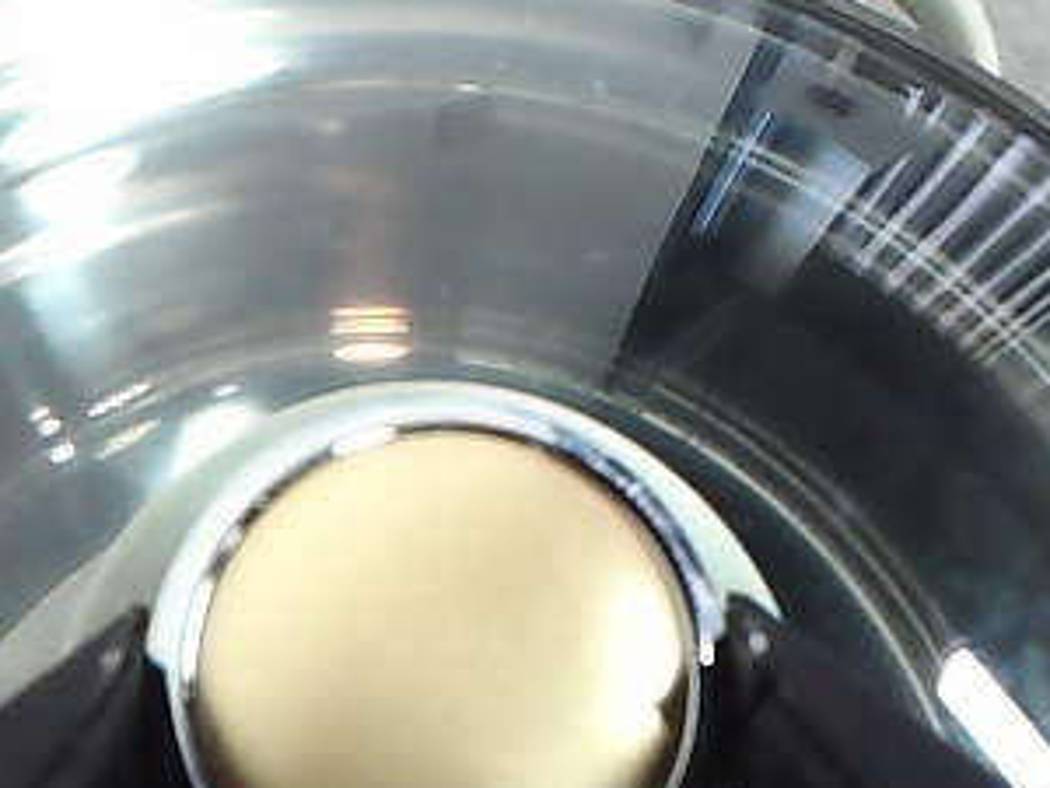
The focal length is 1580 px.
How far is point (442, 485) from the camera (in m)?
0.117
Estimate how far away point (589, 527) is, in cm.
11.6
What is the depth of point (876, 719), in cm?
10.7
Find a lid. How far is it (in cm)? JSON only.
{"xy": [533, 229], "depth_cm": 24.3}
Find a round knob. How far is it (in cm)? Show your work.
Pixel: (449, 628)
Endpoints: (200, 635), (689, 722)
Size in pixels = √((689 - 200)² + (722 - 635)²) = 497 px
Actual size ≈ 3.5 cm
Depth = focal length · actual size / size in pixels = 1580 · 3.5 / 497 = 11.1 cm
